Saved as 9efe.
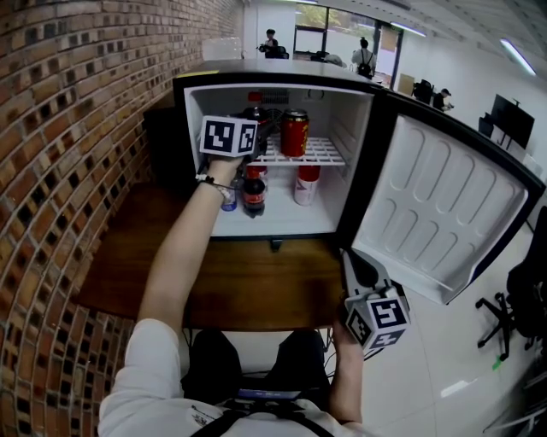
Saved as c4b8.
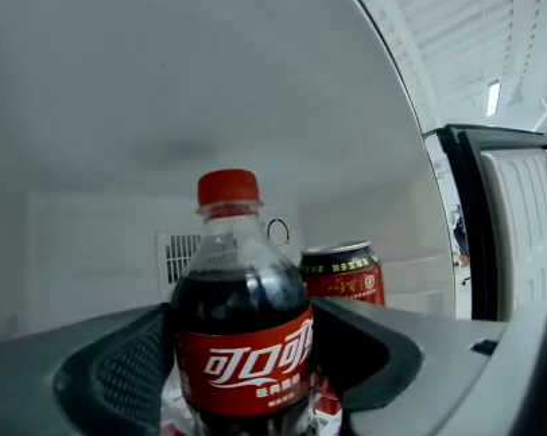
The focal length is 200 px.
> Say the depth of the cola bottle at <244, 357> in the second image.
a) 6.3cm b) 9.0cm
a
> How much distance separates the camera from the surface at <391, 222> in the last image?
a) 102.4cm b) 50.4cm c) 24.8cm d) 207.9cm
c
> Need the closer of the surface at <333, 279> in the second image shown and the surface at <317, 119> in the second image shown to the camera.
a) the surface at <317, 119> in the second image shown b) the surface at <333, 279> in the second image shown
a
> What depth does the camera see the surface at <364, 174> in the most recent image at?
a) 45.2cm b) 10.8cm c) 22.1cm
c
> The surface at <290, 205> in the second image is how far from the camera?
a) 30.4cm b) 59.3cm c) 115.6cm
a
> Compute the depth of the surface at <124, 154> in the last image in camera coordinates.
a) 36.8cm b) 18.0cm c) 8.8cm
c
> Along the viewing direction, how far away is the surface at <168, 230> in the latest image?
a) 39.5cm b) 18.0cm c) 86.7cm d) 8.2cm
b
